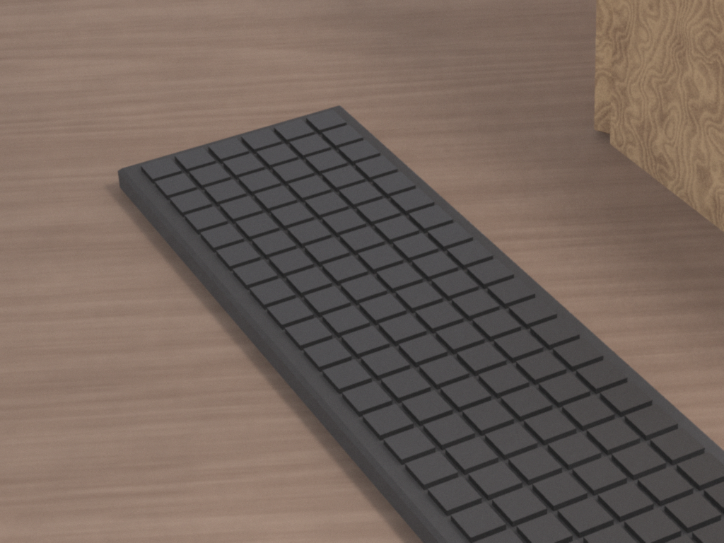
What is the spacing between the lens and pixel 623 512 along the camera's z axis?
2.703 feet

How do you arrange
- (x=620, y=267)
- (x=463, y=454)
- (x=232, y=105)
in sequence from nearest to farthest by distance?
(x=463, y=454) < (x=620, y=267) < (x=232, y=105)

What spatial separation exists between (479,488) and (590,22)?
1.486ft

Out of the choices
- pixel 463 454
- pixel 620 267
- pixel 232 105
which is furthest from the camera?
pixel 232 105

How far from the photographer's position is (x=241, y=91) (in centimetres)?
116.9

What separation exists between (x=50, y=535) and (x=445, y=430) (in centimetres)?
16.9

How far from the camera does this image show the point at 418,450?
2.830 feet

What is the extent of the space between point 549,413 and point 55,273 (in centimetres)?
27.5

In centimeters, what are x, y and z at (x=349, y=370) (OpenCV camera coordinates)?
(-0.5, 4.4, 91.2)

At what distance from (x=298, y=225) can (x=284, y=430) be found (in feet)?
0.466

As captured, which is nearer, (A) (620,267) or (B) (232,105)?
(A) (620,267)

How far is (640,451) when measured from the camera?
856mm

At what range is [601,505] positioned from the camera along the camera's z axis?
0.832 m

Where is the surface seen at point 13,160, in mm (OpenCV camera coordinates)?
(-187, -60, 1115)

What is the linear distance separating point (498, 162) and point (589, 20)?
17.3 centimetres

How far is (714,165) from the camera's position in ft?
3.327

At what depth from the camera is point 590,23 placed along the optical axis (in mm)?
1220

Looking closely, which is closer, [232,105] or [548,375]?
[548,375]

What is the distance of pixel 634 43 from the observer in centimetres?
104.9

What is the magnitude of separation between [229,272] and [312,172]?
94 mm

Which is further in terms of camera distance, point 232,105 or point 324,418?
point 232,105

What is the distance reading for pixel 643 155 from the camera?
1.073m

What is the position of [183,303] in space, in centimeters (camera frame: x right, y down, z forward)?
(-8.5, 1.5, 99.3)
